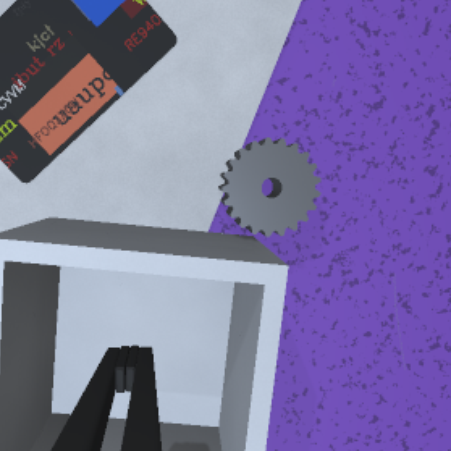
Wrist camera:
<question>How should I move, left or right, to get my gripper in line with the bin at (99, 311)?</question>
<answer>left</answer>
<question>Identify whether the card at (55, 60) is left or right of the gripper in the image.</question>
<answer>left</answer>
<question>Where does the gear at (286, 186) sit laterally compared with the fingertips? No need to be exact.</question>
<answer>5 cm to the right</answer>
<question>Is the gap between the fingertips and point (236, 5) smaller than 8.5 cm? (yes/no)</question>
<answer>no</answer>
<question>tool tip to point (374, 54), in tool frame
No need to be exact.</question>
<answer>9 cm to the right, 10 cm up and 8 cm forward</answer>
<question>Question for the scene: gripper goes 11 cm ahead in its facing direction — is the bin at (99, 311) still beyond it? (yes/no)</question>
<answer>no</answer>
